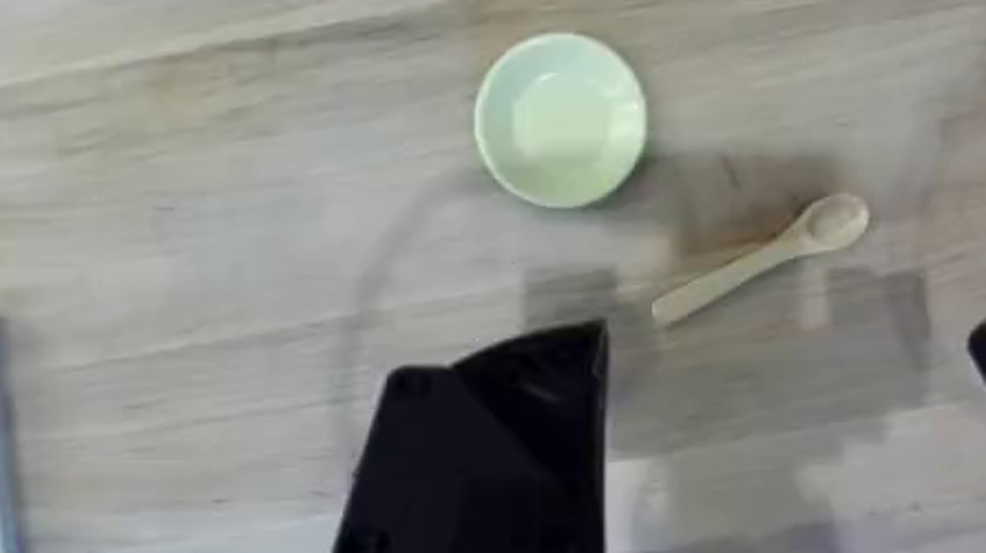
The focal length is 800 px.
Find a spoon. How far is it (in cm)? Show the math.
Location: (761, 259)
Endpoints: (650, 314), (868, 205)
Apparent span = √((868 − 650)² + (314 − 205)²) = 244 px
Real span ≈ 11.4 cm
Depth = focal length × real span / apparent span = 800 × 11.4 / 244 = 37.4 cm
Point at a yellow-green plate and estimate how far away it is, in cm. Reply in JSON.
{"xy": [562, 122], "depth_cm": 38.0}
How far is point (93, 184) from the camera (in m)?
0.390
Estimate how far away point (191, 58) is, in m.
0.386
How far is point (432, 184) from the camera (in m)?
0.386
